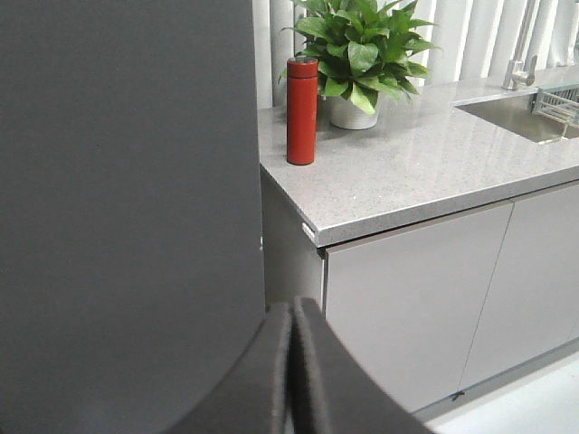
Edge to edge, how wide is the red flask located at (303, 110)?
6.3 cm
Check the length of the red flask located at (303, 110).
22.7 cm
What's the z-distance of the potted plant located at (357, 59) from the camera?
96.3 cm
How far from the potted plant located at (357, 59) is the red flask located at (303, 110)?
17.4 cm
